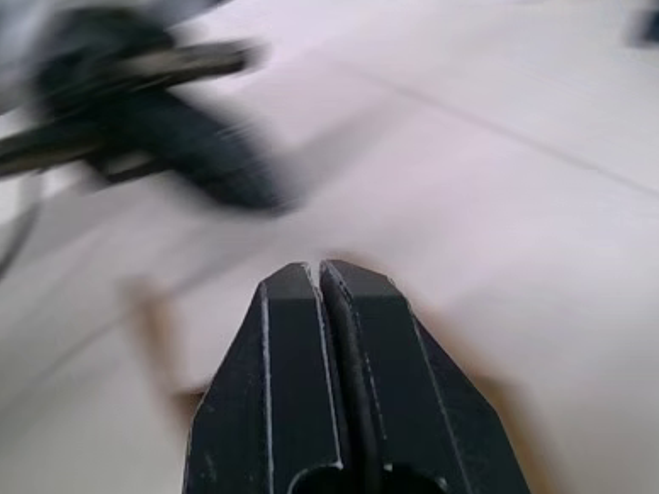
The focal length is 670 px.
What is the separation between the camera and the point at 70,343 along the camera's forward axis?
330mm

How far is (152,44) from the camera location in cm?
24.8

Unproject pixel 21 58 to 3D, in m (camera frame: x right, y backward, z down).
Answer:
(-0.121, -0.250, -0.074)

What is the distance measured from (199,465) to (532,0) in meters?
0.50

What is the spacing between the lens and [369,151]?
1.260 feet

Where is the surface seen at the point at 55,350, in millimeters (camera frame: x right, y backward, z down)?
(-140, -329, 53)

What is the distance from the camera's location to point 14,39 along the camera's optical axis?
0.25 m

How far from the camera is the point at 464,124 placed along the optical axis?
390mm

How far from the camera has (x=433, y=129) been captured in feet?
1.28

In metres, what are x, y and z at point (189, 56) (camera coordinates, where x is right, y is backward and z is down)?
(-0.056, -0.260, -0.075)

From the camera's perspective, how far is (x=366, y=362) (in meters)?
0.07

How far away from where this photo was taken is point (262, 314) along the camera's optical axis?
77 millimetres

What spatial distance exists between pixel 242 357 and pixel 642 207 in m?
0.28

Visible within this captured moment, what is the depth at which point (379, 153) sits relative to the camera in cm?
38.1
